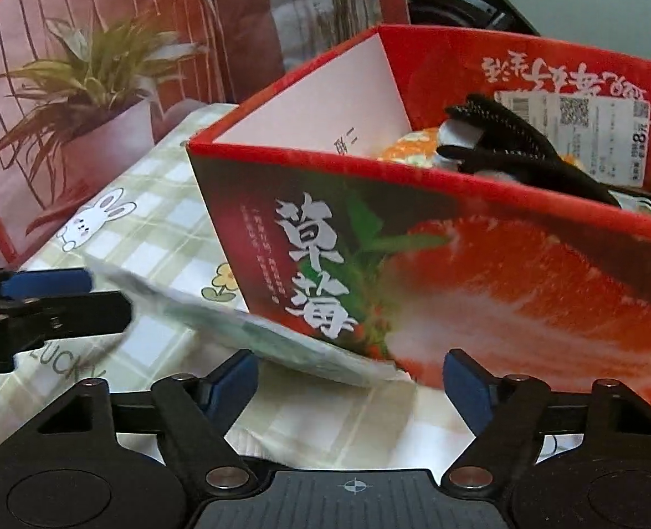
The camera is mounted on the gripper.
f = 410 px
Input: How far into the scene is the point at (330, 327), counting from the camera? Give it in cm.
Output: 20.8 cm
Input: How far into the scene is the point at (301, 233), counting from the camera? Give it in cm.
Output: 16.9 cm
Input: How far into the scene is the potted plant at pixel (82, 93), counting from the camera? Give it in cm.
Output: 42.7 cm
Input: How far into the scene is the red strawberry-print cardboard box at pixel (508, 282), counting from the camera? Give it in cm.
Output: 13.1 cm
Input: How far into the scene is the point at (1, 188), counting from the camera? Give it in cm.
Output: 38.8 cm
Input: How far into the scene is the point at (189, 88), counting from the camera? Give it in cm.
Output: 55.0 cm
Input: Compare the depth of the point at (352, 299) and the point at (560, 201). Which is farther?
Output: The point at (352, 299)
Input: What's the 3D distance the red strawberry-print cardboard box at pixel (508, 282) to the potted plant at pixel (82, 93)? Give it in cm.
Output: 52.5 cm
